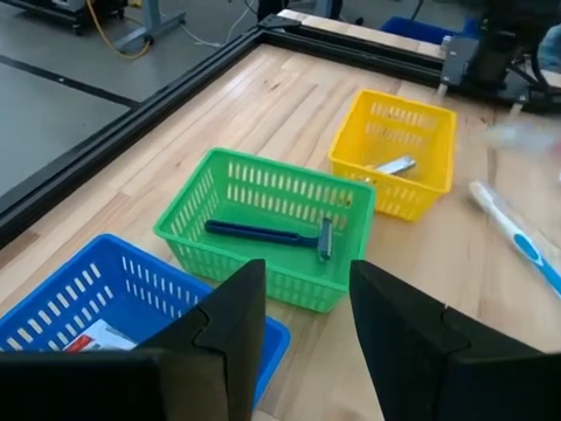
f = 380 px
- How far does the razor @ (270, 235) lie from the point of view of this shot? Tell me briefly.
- Somewhere near 33.9 cm.
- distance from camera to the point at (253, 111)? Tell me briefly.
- Roughly 50.3 cm from the viewpoint.
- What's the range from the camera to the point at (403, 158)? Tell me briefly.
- About 43.6 cm from the camera.
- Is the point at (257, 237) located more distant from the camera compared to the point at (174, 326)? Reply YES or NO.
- YES.
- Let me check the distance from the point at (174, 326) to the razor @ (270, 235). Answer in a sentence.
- It comes to 27.1 cm.
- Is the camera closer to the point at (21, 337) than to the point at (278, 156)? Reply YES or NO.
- YES.
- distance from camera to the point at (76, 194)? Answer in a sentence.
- It's 36.8 cm away.
